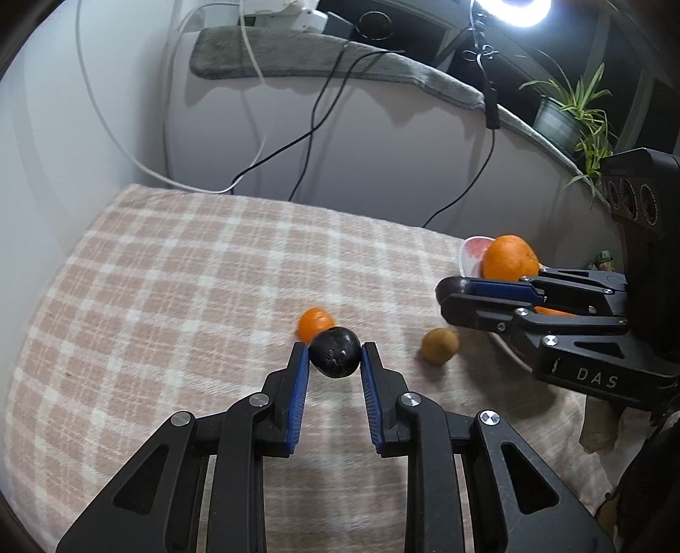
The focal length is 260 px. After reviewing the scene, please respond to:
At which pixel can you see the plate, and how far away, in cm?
(469, 255), 24.4 cm

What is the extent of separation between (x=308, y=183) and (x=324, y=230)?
20.0 centimetres

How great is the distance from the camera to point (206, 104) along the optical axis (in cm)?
28.2

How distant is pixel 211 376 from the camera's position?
13.7 centimetres

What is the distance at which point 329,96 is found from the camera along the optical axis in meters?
0.299

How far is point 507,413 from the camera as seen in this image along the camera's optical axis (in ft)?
0.531

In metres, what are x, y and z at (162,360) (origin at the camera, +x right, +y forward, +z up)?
(-0.107, 0.132, -0.048)

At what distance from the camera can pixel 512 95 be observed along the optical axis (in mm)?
724

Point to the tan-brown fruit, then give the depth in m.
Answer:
[439, 345], 0.169 m

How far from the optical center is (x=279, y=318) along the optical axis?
0.577 feet

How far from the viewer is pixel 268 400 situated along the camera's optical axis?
79mm

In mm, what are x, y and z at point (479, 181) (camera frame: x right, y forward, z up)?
(265, 403, 188)

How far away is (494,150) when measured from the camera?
353 mm

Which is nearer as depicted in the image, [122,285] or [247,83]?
[122,285]

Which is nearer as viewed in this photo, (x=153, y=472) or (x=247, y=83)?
(x=153, y=472)

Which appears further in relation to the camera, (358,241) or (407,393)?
(358,241)

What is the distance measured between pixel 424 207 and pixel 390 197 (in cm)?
7.2

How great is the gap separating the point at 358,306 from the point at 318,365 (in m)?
0.092

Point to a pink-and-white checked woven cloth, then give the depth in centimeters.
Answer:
(178, 272), 17.6 centimeters

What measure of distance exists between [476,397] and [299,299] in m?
0.158
